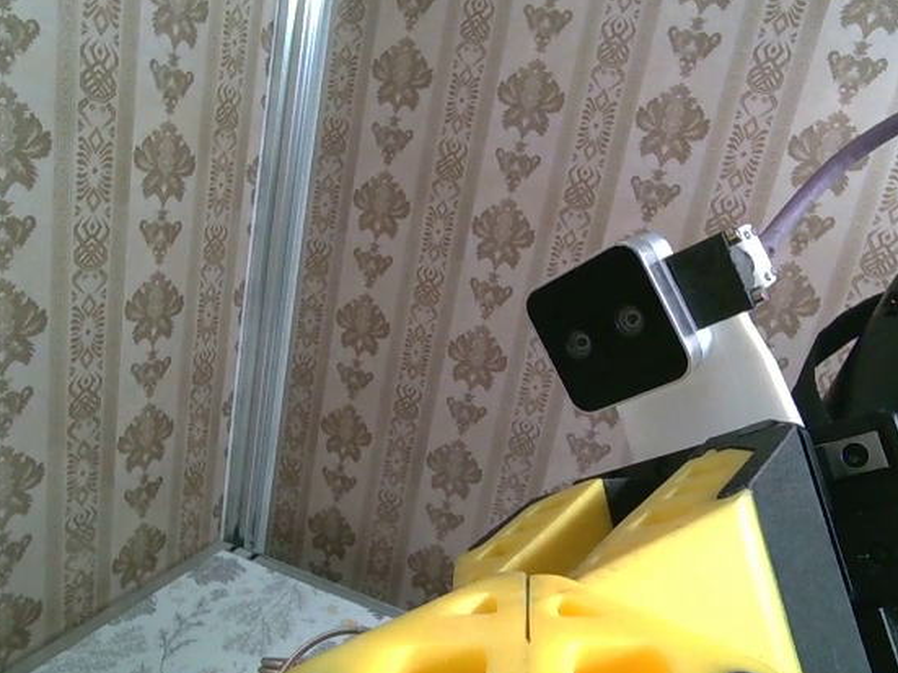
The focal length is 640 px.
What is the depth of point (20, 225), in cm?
46.4
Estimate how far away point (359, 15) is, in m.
0.656
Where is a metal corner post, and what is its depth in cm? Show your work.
Position in the image: (284, 184)
Endpoints: (248, 260), (298, 266)
Size in pixels = sqrt((298 - 248)^2 + (266 - 260)^2) = 50 px
Physical size ≈ 5.5 cm
Distance from the camera = focal length * physical size / size in pixels = 640 * 5.5 / 50 = 70.4 cm
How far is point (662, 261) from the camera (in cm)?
17.4
